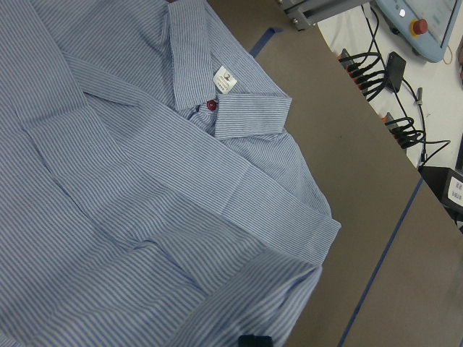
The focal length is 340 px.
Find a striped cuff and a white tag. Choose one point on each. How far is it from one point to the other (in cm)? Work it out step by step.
Striped cuff: pixel (244, 115), depth: about 39.9 cm
White tag: pixel (224, 79), depth: about 38.5 cm
Offset across the image: about 4.5 cm
Depth offset = 39.9 - 38.5 = 1.4 cm
Straight-line distance = sqrt(offset across the image^2 + depth offset^2) = sqrt(4.5^2 + 1.4^2) = 4.7 cm
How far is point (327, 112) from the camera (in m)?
0.48
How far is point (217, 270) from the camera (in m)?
0.21
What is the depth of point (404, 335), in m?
0.63
